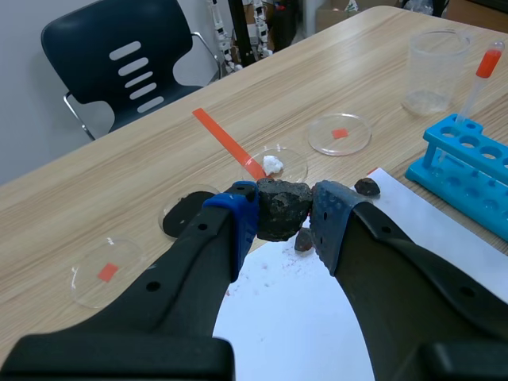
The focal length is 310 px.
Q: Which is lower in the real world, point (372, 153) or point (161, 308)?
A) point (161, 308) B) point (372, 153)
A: B) point (372, 153)
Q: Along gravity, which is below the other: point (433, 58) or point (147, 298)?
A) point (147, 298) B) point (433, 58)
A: B) point (433, 58)
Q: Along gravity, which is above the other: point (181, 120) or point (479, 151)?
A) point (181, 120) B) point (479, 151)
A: B) point (479, 151)
